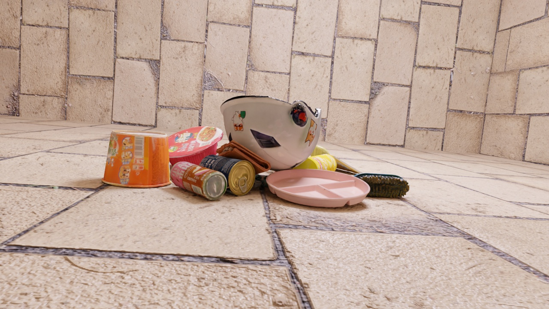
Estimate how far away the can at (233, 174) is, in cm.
86.3
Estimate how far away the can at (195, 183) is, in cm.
81.4
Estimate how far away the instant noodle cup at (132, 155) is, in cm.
88.0
